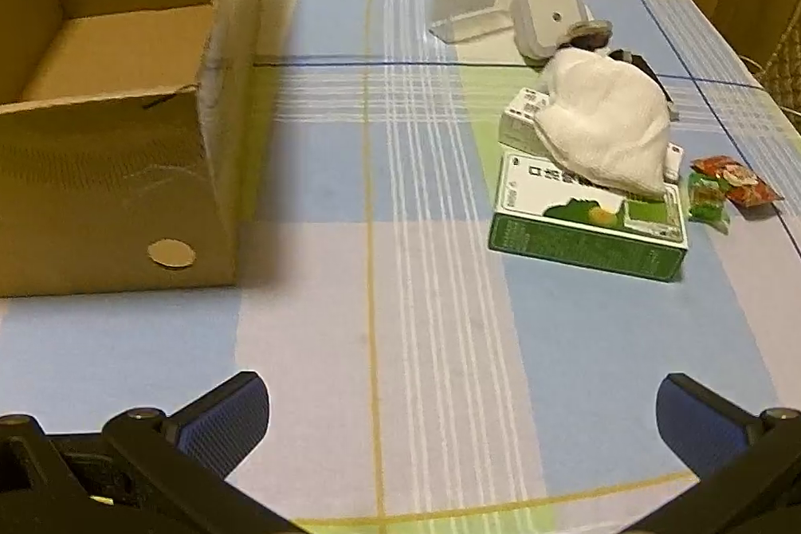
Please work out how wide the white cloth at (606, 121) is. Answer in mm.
78 mm
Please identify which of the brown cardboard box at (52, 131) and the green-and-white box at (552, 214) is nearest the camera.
the brown cardboard box
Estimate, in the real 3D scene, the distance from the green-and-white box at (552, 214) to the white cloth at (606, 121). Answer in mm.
68 mm
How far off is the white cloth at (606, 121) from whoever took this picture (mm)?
346 mm
